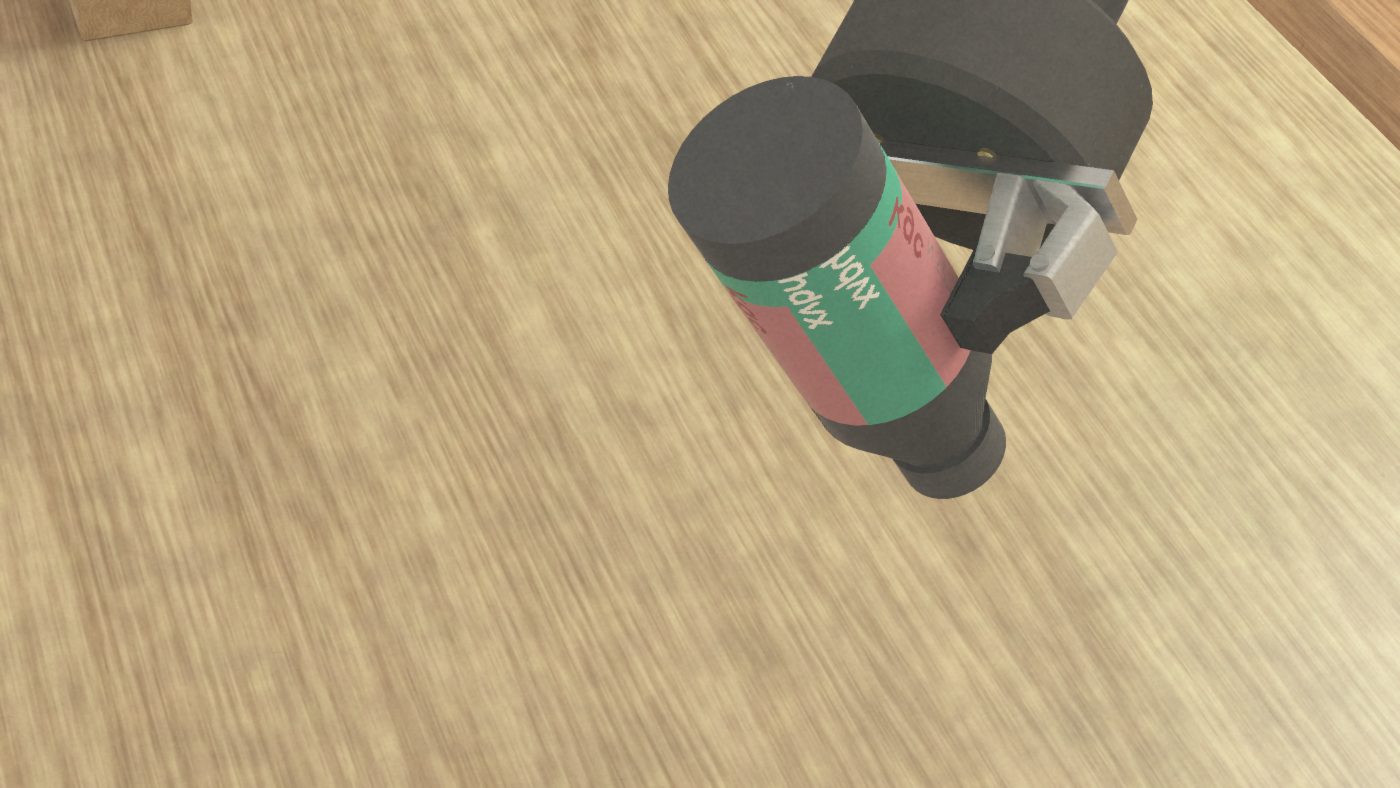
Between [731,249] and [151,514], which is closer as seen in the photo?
[731,249]

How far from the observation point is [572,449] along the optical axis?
208.9 cm

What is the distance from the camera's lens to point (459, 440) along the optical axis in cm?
209.3

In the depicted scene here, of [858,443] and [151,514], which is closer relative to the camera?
[858,443]

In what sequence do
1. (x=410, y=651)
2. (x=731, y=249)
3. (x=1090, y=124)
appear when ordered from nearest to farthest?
(x=731, y=249) → (x=1090, y=124) → (x=410, y=651)

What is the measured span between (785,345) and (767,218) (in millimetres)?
44

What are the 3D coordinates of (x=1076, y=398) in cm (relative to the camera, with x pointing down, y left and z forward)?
(0.4, -33.2, 216.3)

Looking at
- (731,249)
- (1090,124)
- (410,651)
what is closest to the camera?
(731,249)

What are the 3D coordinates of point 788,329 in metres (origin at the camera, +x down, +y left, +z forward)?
(-0.016, -0.021, 0.591)

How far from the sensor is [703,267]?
7.510 ft

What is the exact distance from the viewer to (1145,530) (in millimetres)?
2037

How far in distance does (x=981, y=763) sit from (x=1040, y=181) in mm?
1275

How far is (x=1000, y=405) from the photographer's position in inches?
84.75

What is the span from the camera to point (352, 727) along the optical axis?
1.842m

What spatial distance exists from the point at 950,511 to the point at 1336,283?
509mm

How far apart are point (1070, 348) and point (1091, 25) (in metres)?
1.618

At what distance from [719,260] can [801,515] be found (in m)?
1.468

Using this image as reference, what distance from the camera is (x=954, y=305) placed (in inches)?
23.74

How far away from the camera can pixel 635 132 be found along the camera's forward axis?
2454mm

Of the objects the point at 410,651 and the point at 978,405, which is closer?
the point at 978,405

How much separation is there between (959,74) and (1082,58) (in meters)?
0.033

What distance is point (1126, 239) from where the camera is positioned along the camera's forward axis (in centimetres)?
234.6

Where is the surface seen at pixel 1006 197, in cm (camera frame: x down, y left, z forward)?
(-4.9, -7.6, 61.2)
